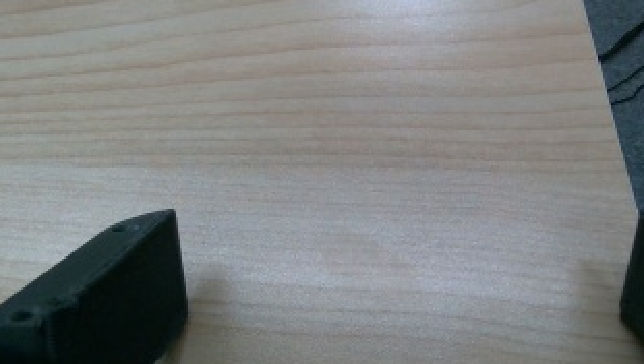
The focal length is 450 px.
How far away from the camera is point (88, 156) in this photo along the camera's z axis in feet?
0.394

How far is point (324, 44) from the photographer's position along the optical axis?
0.434ft

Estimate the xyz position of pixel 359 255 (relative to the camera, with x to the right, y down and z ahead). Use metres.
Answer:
(0.009, 0.017, 0.101)

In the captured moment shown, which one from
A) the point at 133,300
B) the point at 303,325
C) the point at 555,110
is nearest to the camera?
the point at 133,300

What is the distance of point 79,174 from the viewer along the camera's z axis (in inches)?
4.62

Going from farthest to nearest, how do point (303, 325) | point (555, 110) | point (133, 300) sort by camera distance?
point (555, 110) → point (303, 325) → point (133, 300)

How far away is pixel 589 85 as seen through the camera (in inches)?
4.65

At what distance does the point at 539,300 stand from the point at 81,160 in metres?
0.115

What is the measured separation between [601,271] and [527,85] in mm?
54

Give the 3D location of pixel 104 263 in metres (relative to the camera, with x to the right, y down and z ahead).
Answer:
(-0.031, 0.012, 0.067)

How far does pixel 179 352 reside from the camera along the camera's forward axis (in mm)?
94

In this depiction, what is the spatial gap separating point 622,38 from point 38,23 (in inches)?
46.95

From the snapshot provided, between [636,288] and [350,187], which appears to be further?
[350,187]

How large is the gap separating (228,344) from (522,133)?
0.285ft

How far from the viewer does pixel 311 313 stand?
0.096m

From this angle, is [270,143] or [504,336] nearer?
[504,336]

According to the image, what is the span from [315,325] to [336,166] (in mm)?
39

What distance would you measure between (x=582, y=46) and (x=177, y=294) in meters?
0.125

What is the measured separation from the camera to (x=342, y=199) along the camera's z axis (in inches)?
4.25

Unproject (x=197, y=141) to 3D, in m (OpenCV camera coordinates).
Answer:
(-0.031, -0.010, 0.119)

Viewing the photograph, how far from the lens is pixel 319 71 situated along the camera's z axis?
0.128 metres

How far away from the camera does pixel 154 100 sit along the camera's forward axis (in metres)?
0.127

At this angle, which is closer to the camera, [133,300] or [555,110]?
[133,300]
